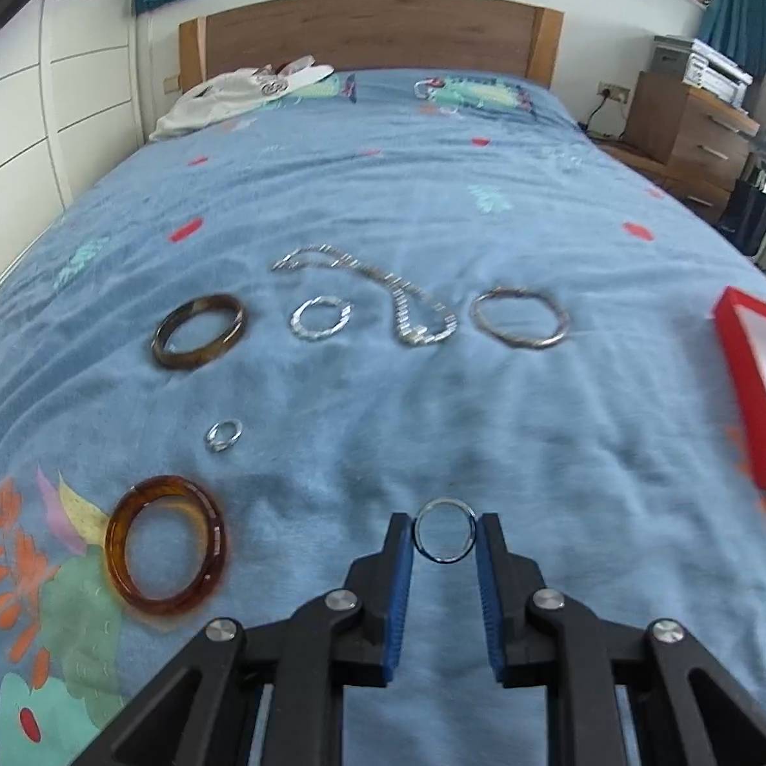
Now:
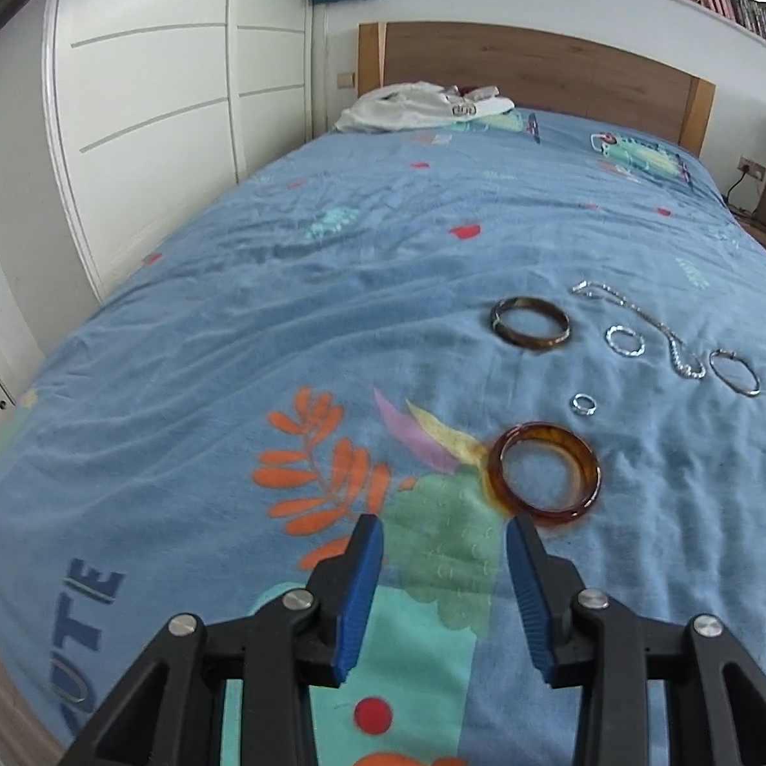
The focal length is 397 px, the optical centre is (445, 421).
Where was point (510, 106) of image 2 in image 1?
[328, 73]
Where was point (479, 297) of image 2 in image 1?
[155, 316]
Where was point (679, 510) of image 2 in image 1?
hidden
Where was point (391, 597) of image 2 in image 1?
[59, 694]
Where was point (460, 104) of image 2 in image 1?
[271, 82]
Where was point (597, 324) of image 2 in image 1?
[285, 304]
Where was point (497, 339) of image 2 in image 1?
[148, 370]
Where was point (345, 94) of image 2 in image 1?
[172, 98]
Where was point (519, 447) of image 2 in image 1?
[146, 511]
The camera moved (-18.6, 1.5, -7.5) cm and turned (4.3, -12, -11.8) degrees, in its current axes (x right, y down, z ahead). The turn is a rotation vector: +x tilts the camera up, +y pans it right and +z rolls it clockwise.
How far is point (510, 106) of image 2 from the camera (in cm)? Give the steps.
In image 1: (328, 73)
Lens distortion: too large to triangulate
Depth ≈ 107.9 cm
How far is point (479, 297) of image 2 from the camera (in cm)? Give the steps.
In image 1: (155, 316)
Lens distortion: too large to triangulate
Depth ≈ 36.1 cm
